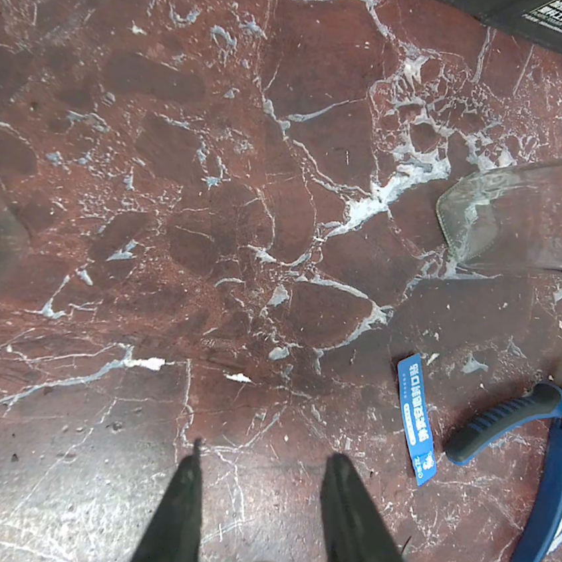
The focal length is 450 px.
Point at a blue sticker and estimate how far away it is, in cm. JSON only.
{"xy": [418, 427], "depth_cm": 30.4}
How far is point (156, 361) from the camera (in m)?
0.240
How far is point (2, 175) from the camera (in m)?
0.215
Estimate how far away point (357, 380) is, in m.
0.288
